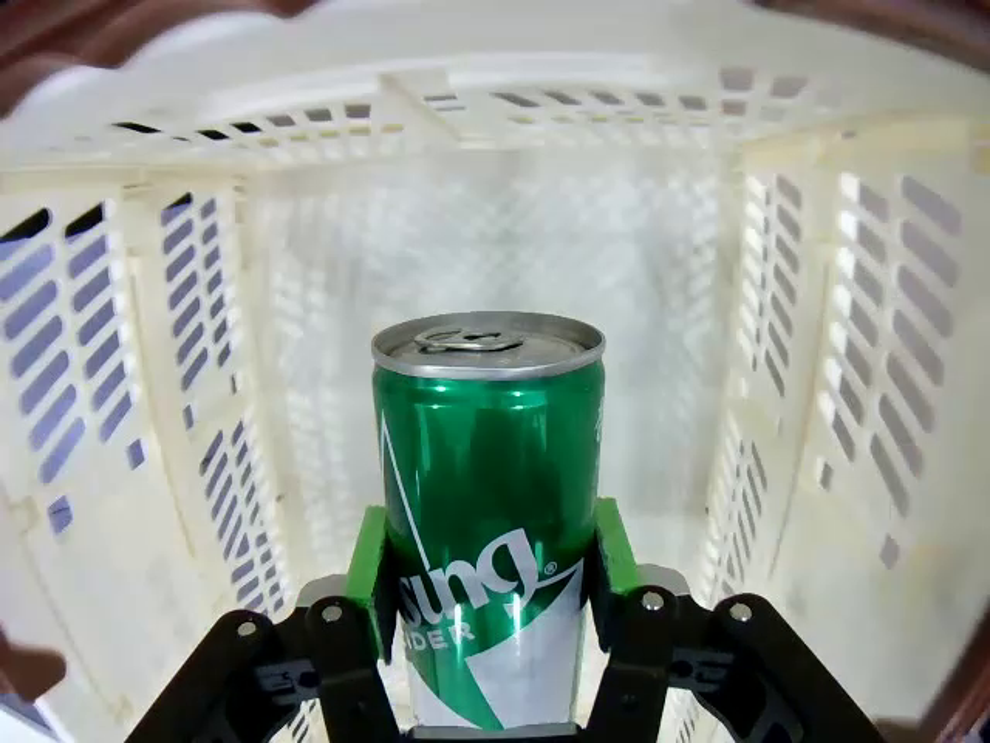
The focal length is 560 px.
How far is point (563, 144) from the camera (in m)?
0.222
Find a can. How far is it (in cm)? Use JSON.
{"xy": [486, 395], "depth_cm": 10.5}
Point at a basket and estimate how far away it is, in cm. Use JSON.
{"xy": [740, 186], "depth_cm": 22.7}
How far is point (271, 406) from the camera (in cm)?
26.4
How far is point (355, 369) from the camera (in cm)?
26.9
